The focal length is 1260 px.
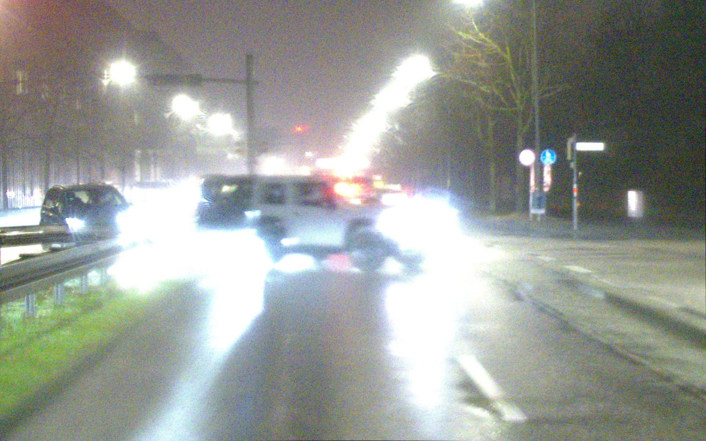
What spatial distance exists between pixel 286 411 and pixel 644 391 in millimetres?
2885

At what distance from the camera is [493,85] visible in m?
57.0

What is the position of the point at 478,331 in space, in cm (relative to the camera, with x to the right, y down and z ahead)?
(139, 125, 1369)

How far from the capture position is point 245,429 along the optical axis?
8308mm

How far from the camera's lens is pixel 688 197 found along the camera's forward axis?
59313 millimetres

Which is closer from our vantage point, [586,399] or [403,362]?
[586,399]

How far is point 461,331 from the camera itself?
1366 cm

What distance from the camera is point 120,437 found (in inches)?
313

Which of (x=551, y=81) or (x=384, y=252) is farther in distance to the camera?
(x=551, y=81)

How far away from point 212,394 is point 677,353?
4945mm

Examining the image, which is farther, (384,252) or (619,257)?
(619,257)

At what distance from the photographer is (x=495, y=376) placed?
10487 millimetres

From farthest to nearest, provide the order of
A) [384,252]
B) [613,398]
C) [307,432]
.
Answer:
[384,252] > [613,398] > [307,432]

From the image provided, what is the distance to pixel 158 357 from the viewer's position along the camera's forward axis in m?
11.6

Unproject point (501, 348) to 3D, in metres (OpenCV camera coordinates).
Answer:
(1.47, 1.28, 12.28)

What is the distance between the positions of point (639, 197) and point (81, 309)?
4329cm

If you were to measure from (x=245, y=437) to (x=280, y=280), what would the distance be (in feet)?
40.7

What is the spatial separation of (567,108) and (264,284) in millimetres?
34913

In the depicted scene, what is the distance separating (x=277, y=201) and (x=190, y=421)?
15.2 metres

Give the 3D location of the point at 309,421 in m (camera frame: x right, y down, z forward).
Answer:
(-0.28, 1.38, 8.48)

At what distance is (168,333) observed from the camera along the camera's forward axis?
13494 mm

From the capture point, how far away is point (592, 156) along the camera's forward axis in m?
45.9

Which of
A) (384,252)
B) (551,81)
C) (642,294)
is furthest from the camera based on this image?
(551,81)
